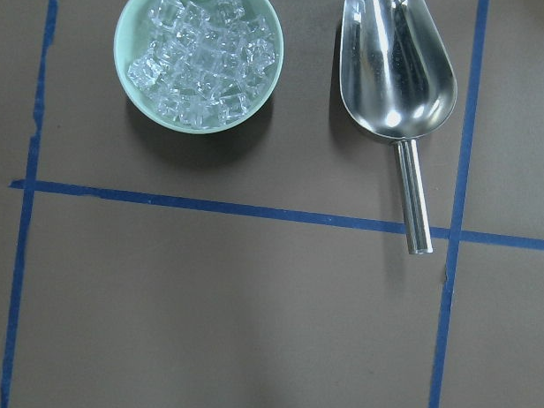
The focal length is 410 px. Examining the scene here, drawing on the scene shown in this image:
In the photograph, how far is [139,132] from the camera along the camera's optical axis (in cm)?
38.4

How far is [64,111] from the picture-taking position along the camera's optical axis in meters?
0.383

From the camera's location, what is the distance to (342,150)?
0.384 m

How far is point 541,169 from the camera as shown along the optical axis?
0.384m

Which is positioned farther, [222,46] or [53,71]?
[53,71]

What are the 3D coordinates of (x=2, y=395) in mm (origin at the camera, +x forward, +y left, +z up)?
(384, 253, -180)

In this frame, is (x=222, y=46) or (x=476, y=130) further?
(x=476, y=130)

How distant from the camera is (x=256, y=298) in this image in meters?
0.384

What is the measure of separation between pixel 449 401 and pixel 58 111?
458 millimetres

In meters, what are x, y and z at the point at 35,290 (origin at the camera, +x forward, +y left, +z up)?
(0.384, 0.221, -0.081)

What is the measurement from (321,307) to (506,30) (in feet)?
1.038

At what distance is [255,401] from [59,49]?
0.378 meters

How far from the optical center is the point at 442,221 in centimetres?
38.4

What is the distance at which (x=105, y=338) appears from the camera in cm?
38.4

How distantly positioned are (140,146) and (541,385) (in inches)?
17.44

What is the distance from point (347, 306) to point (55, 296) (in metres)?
0.274

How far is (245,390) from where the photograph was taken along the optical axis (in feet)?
1.261

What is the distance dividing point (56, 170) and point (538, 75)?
0.464 m

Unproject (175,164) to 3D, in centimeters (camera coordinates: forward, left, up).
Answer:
(38.4, 9.1, 3.7)

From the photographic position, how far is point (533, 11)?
15.11 inches
